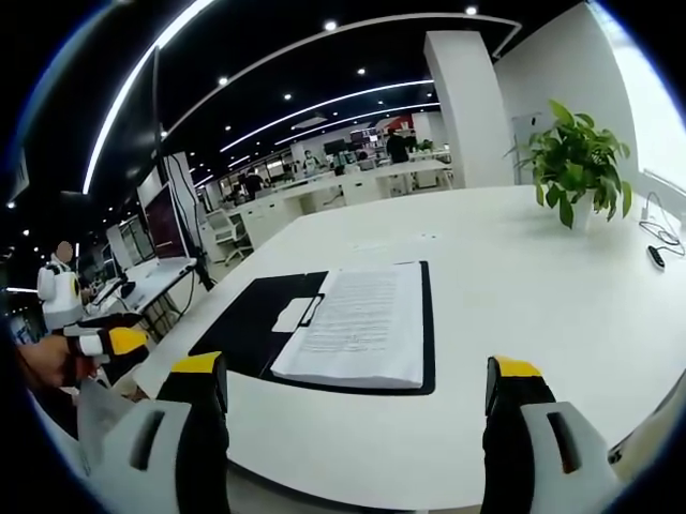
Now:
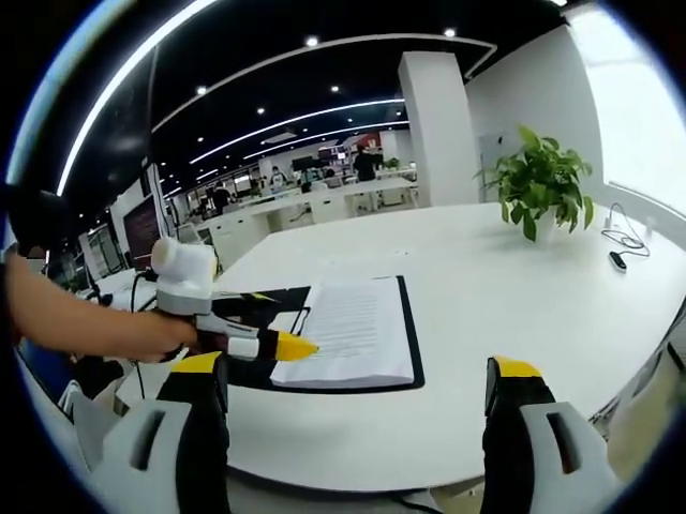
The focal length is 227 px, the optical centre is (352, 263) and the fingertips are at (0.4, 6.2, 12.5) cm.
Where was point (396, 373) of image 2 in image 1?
[403, 376]
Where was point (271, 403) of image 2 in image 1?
[272, 395]
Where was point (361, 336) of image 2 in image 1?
[372, 329]
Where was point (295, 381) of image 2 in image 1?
[296, 375]
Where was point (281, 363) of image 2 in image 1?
[284, 354]
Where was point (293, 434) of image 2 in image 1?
[292, 431]
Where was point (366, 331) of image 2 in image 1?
[378, 323]
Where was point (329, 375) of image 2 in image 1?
[331, 371]
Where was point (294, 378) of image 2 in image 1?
[295, 371]
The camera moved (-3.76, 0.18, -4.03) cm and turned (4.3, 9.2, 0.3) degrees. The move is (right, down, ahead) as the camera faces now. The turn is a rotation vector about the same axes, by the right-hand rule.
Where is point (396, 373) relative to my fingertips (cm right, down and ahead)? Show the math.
Same point in image 1: (403, 376)
Lens distortion: significant, but it mostly cancels in the depth
With the camera's turn undone = (403, 376) rotated by (-4.3, -9.2, -0.3) degrees = (368, 395)
Disparity in x = 368 − 396 = -28 px
Pixels from centre = 368 − 352 = 16 px
Depth = (focal length × move right − pixels from centre × move ahead) ÷ disparity = (227 × (-3.76) − 16 × (-4.03)) ÷ (-28) = (-853.52 − (-64.48)) ÷ (-28) = -789.04 ÷ (-28) = 28.2 cm
Right of the camera ≈ 6.1 cm
Down from the camera ≈ 15.3 cm
Offset = (right, down, depth) − fingertips = (6.1, 15.3, 28.2) − (0.4, 6.2, 12.5) = (5.7, 9.1, 15.7) cm
Is that point where the fingertips would close? no
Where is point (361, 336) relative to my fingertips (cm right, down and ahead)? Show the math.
Same point in image 1: (372, 329)
Lens distortion: small
With the camera's turn undone = (372, 329) rotated by (-4.3, -9.2, -0.3) degrees = (336, 348)
Disparity in x = 336 − 361 = -25 px
Pixels from centre = 336 − 352 = -16 px
Depth = (focal length × move right − pixels from centre × move ahead) ÷ disparity = (227 × (-3.76) − (-16) × (-4.03)) ÷ (-25) = (-853.52 − 64.48) ÷ (-25) = -918 ÷ (-25) = 36.7 cm
Right of the camera ≈ 1.6 cm
Down from the camera ≈ 12.4 cm
Offset = (right, down, depth) − fingertips = (1.6, 12.4, 36.7) − (0.4, 6.2, 12.5) = (1.2, 6.2, 24.2) cm
Is that point where the fingertips would close? no
